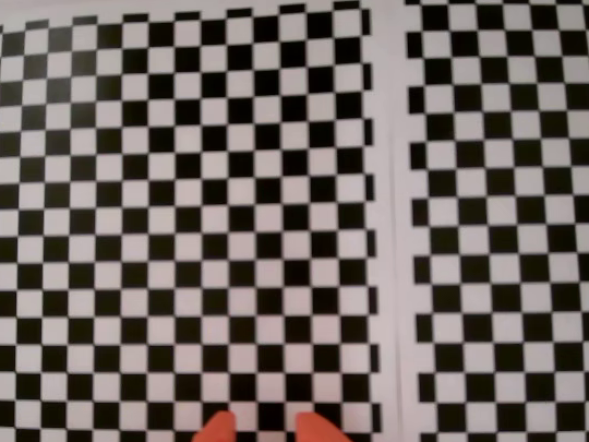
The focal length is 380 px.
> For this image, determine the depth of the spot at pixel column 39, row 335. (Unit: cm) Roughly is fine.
9 centimetres
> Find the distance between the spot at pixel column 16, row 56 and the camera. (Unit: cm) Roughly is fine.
10 centimetres
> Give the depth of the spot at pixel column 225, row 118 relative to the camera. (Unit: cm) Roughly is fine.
9 centimetres
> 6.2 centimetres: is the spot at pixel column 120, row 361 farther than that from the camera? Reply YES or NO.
YES
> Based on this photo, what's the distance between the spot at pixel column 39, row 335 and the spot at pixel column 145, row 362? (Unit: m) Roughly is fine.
0.03 metres
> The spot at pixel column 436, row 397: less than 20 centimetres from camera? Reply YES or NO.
YES
